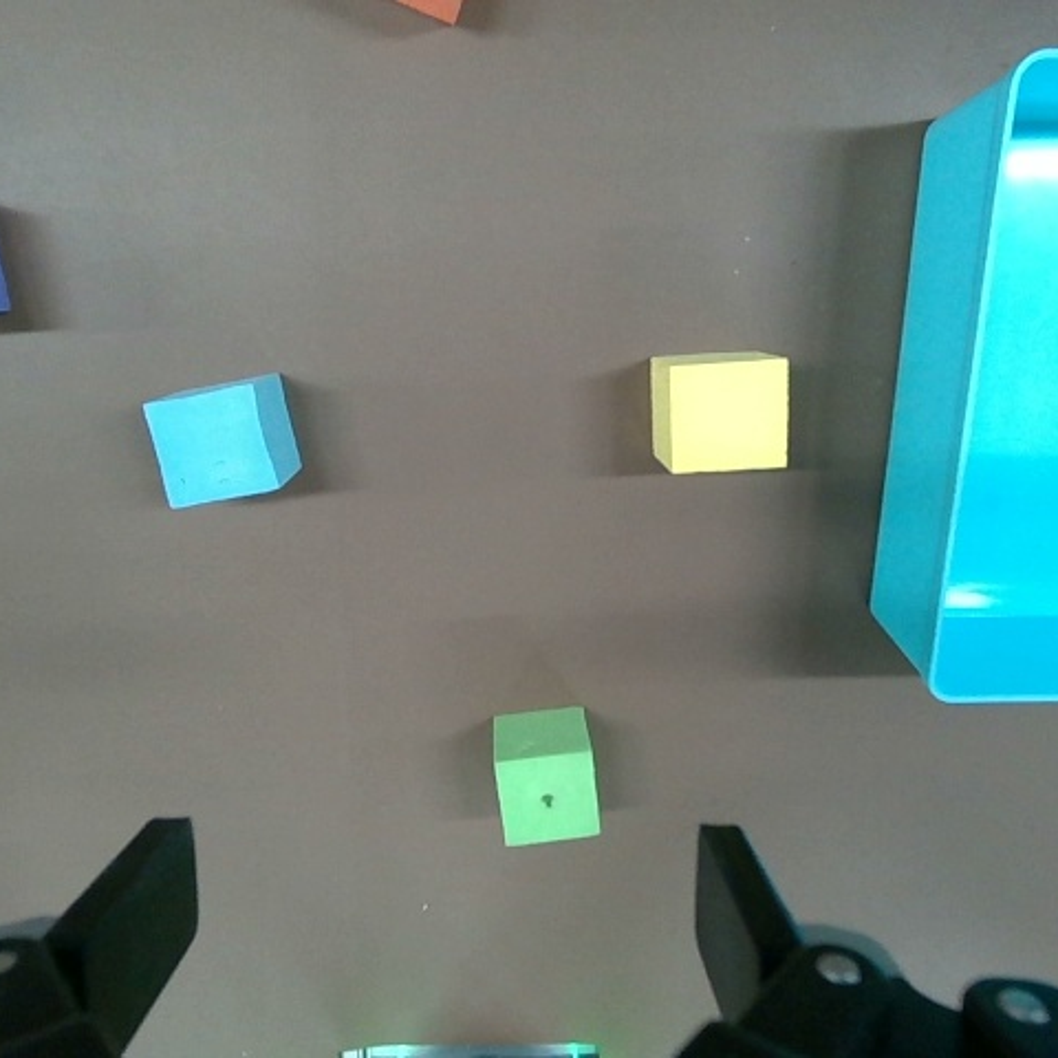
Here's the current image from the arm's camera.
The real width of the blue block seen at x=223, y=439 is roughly 8 cm.
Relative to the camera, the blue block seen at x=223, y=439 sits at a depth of 46 cm.
